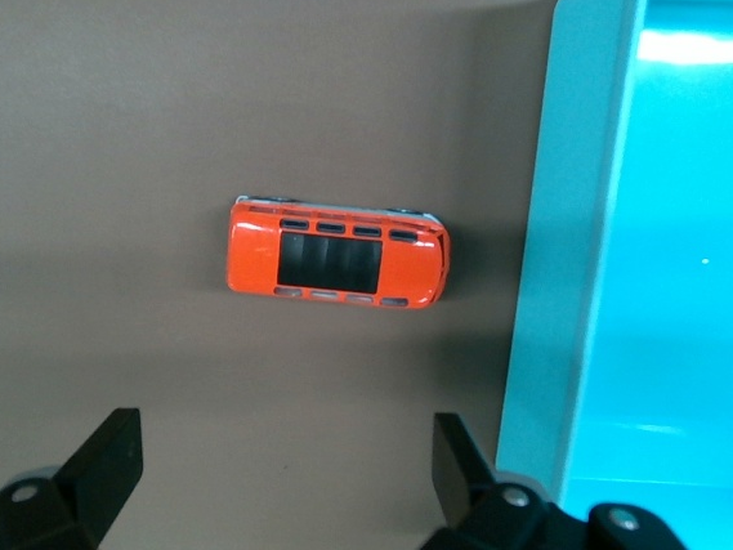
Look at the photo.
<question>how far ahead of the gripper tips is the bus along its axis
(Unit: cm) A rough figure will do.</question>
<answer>approx. 9 cm</answer>
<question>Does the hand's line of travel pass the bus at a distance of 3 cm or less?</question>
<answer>no</answer>
